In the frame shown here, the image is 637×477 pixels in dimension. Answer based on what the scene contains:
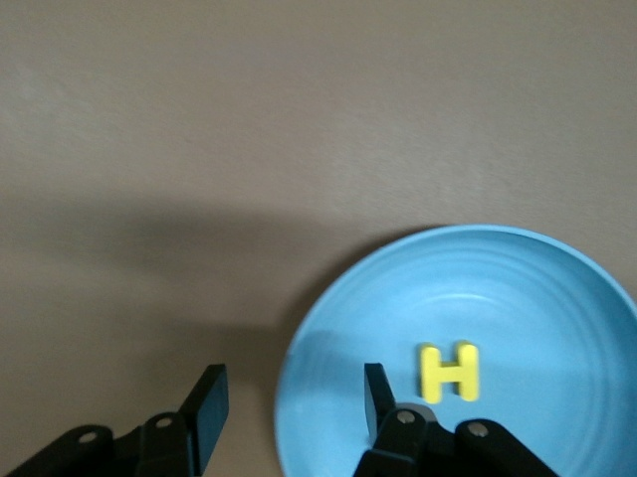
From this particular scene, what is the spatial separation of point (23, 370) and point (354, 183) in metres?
0.21

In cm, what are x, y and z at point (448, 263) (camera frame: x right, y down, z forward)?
(6.6, 1.2, 20.0)

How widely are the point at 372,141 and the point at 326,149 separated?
0.02 m

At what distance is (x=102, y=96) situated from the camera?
0.20 m

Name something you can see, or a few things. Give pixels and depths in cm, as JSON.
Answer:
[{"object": "blue plate", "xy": [538, 287], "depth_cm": 20.3}]

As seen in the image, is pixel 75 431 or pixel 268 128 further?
pixel 268 128

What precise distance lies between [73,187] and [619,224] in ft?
0.97

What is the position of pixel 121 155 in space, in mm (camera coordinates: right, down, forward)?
(-105, -45, 201)

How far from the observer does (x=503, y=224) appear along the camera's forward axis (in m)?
0.21

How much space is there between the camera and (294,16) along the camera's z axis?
0.20 m

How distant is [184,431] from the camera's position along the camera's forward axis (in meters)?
0.11

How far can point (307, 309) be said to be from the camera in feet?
0.69

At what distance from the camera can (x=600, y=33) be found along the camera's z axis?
7.88 inches

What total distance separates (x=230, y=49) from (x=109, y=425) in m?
0.22

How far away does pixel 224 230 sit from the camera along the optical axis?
20.5cm

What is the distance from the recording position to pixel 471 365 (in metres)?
0.20
